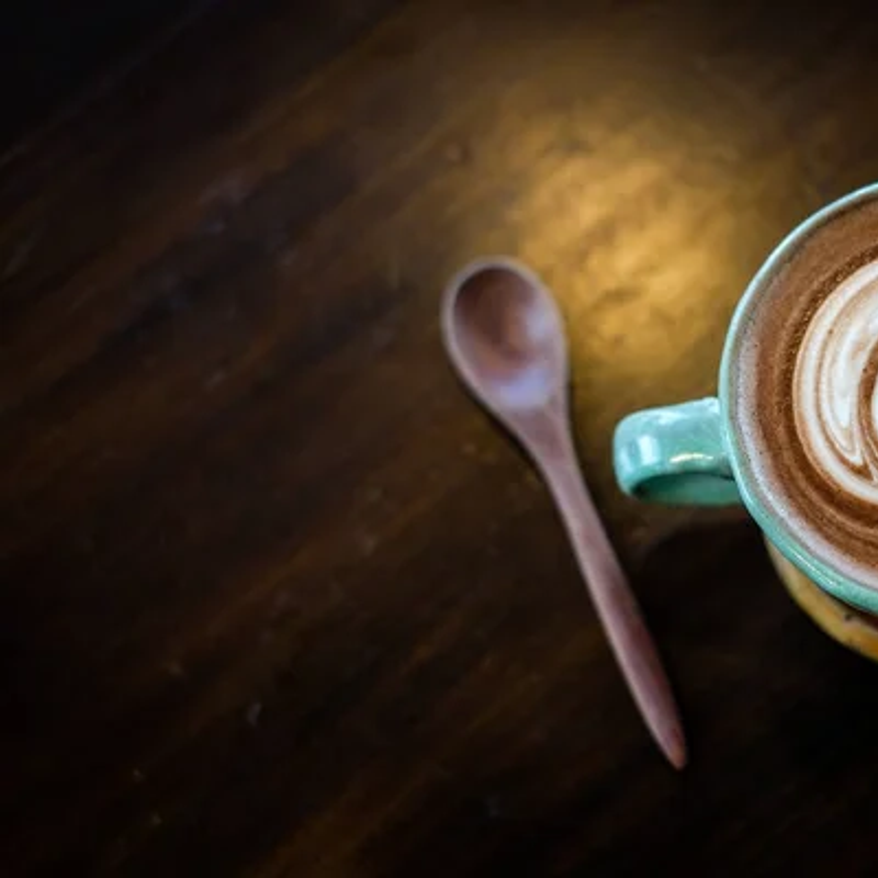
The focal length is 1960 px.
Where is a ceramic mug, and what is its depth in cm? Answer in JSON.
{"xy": [841, 602], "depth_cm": 43.9}
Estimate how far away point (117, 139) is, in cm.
48.3
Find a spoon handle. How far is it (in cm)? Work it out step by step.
Pixel: (615, 606)
Opposite edges: (554, 455), (681, 767)
Apparent size = sqrt((681 - 554)^2 + (767 - 455)^2) = 337 px
Real size ≈ 7.7 cm
Depth = focal length * real size / apparent size = 1960 * 7.7 / 337 = 44.8 cm
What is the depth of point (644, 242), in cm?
47.4
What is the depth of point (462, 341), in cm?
46.6
